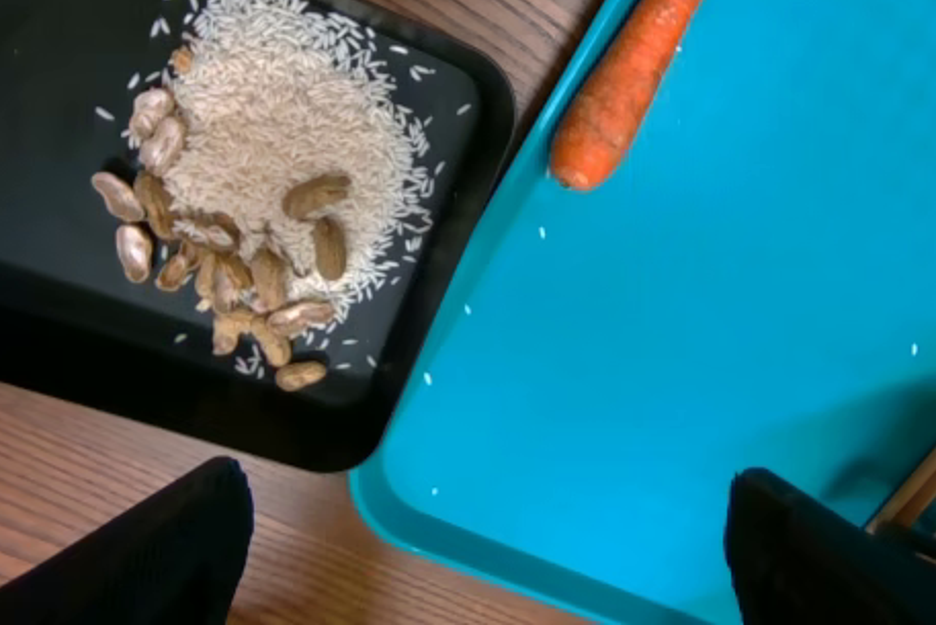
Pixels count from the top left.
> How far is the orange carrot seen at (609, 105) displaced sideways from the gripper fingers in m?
right: 0.046 m
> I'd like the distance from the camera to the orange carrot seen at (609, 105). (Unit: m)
0.256 m
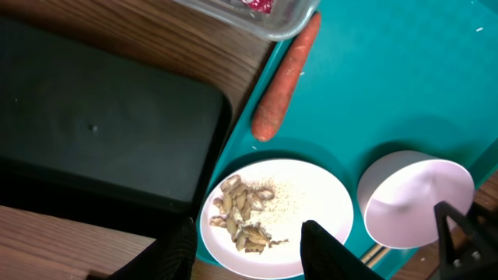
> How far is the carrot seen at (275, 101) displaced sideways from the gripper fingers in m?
right: 0.025 m
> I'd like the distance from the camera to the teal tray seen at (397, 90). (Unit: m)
0.266 m
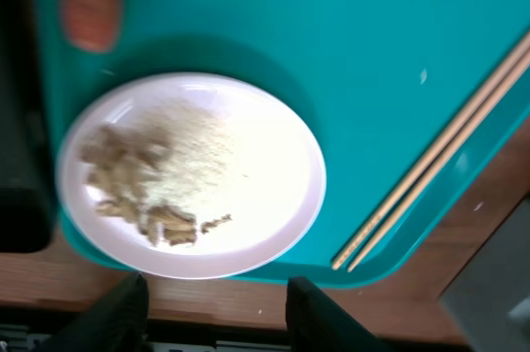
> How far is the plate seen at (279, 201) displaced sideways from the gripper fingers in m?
right: 0.048 m
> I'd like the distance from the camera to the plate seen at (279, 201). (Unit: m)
0.255 m
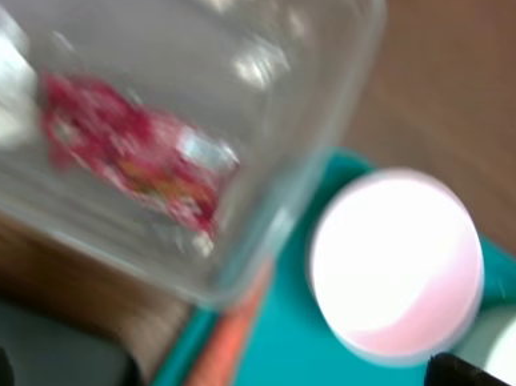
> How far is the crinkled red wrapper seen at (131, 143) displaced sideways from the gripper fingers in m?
left: 0.054 m
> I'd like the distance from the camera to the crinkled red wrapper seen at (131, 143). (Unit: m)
0.266 m
